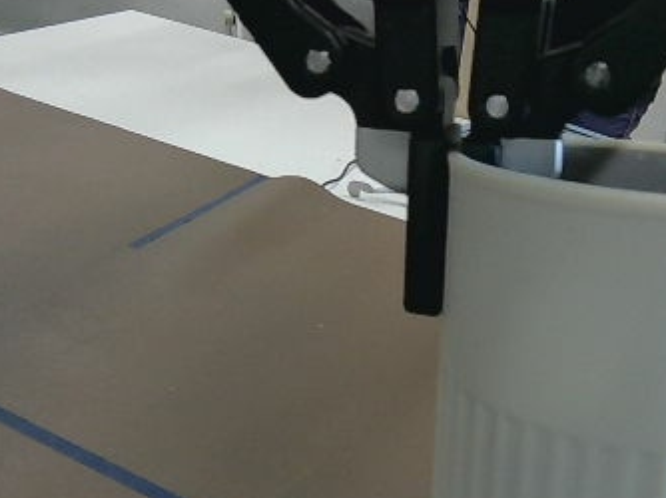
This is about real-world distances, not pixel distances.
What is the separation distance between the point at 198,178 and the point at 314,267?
0.198 metres

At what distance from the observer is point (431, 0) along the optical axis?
179mm

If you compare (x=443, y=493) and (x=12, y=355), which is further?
(x=12, y=355)

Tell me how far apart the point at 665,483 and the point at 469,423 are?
0.124 feet

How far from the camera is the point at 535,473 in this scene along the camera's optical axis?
0.547 ft

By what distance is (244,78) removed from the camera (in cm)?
150.6

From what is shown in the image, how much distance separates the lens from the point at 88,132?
97.5 cm

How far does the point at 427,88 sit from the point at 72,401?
17.95 inches

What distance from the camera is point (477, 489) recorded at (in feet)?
0.584

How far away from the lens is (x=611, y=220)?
148mm

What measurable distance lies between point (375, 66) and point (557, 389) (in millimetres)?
73

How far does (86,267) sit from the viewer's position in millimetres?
728

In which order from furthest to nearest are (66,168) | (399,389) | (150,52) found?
1. (150,52)
2. (66,168)
3. (399,389)

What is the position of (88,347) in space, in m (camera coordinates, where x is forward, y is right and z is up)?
(0.637, -0.163, -0.066)

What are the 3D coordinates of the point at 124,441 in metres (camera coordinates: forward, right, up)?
(0.556, -0.121, -0.112)

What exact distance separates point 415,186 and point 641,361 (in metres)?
0.060

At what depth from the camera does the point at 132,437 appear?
55.9 centimetres

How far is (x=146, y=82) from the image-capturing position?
1434 mm

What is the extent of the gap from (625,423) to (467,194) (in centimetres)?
4.9

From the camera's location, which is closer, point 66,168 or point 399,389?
point 399,389

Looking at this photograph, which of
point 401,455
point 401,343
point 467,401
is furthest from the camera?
point 401,343

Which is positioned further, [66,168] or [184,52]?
[184,52]

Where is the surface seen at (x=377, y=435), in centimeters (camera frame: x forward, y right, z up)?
(57.6, 2.8, -11.5)
